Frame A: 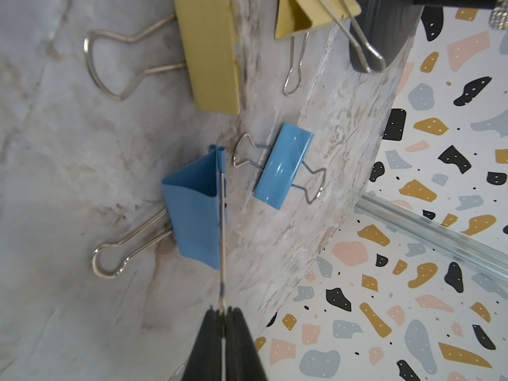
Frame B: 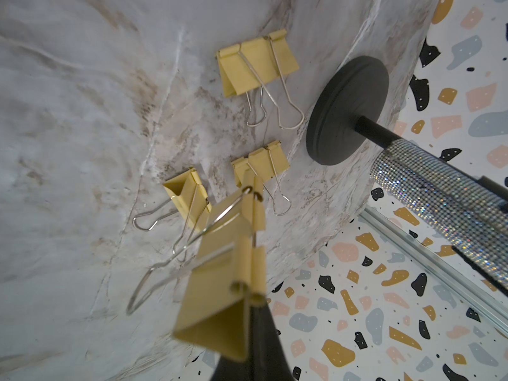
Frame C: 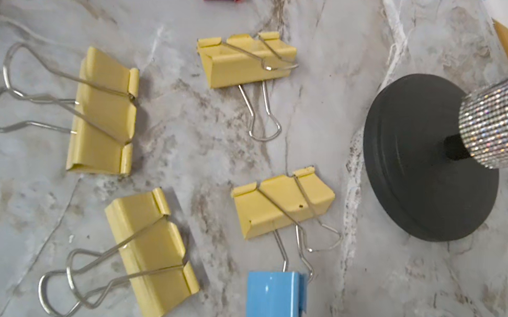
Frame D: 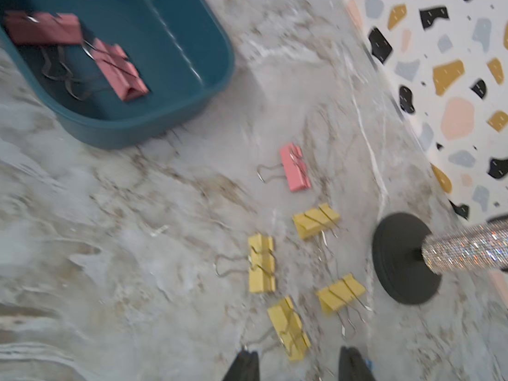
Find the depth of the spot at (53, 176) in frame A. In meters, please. About 0.07m from the camera.
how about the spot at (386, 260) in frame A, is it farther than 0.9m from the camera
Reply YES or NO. NO
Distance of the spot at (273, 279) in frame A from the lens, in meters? 0.29m.
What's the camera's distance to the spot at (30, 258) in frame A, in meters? It's roughly 0.08m from the lens.
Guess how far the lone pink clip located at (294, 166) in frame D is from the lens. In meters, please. Somewhere near 0.35m.
